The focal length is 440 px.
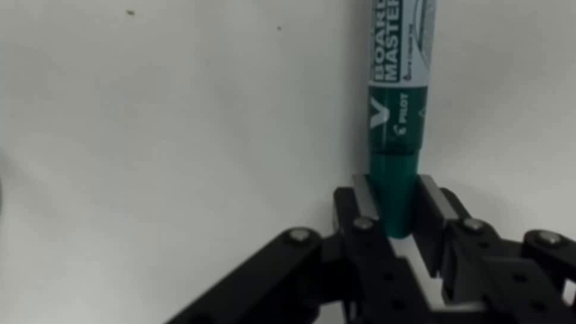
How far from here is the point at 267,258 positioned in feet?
0.37

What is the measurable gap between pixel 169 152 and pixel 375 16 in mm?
96

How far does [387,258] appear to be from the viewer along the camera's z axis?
105 mm

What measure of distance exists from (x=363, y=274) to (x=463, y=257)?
3.0 centimetres

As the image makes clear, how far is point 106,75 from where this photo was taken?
17.1 cm

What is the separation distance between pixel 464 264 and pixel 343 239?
33 mm

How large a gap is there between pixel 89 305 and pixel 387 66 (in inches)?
6.43

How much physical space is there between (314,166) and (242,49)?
5.5 centimetres

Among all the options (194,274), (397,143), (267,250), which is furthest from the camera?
(194,274)

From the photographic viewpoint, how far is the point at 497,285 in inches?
3.66

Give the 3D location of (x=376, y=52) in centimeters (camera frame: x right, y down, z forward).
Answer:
(2.9, -3.6, 14.3)

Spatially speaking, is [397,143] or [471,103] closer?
[397,143]

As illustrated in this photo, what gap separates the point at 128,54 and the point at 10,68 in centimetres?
4.5

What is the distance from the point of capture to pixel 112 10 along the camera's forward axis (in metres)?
0.16

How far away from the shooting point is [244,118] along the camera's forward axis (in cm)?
17.6

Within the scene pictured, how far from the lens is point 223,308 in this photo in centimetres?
9.5

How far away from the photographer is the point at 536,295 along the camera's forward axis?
90 mm

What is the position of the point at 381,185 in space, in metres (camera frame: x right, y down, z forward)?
(0.034, 0.008, 0.157)

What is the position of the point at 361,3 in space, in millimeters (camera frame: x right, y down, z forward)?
(28, -60, 163)

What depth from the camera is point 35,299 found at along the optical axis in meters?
0.20

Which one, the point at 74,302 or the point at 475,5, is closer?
the point at 475,5

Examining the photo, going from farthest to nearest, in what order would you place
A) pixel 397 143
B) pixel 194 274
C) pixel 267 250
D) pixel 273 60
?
pixel 194 274 > pixel 273 60 > pixel 397 143 > pixel 267 250
